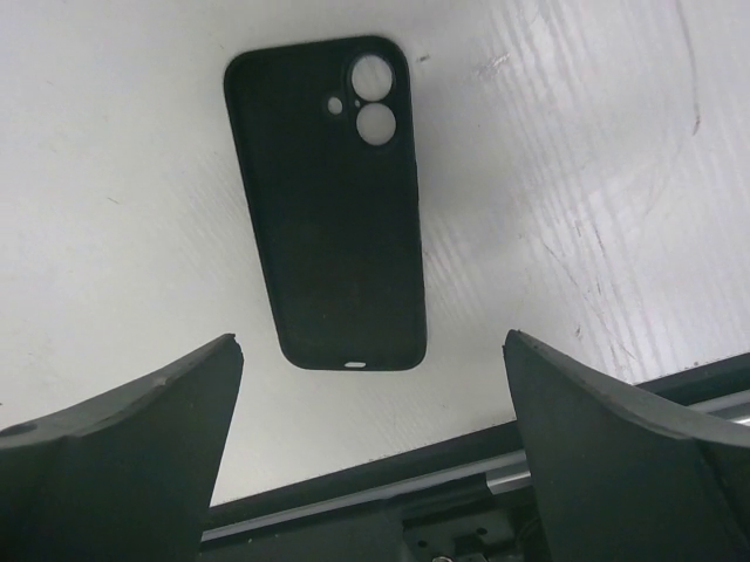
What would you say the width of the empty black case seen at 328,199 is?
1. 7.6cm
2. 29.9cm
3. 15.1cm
1
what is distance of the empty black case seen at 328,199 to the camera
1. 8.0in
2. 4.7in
1
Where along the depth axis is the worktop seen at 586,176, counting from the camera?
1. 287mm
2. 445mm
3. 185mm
3
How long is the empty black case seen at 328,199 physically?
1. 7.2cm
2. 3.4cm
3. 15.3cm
3
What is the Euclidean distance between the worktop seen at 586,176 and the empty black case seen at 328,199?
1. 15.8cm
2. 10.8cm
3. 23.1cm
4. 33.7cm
2
